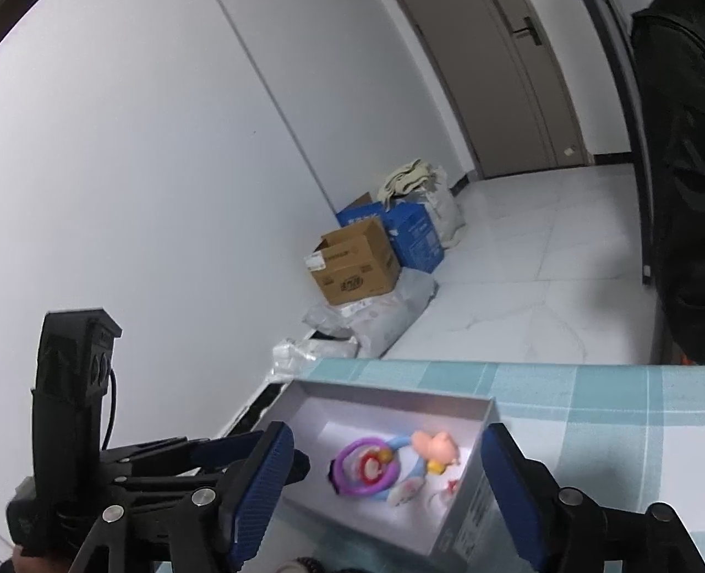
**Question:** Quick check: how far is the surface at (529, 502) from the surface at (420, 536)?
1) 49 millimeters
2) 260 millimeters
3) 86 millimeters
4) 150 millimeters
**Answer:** 4)

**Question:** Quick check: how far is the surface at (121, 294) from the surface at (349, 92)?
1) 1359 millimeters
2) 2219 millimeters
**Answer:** 1)

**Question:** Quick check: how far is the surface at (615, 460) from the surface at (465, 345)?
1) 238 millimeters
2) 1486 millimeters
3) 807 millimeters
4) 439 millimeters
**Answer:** 3)

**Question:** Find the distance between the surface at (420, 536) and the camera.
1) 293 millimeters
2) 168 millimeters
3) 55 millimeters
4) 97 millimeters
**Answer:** 2)

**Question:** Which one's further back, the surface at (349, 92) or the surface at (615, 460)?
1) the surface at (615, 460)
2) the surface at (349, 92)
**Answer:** 2)

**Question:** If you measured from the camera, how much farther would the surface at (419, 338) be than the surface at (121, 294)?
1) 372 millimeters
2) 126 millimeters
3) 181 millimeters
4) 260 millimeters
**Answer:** 4)

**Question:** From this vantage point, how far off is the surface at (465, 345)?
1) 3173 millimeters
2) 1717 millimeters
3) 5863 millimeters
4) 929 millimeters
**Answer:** 4)

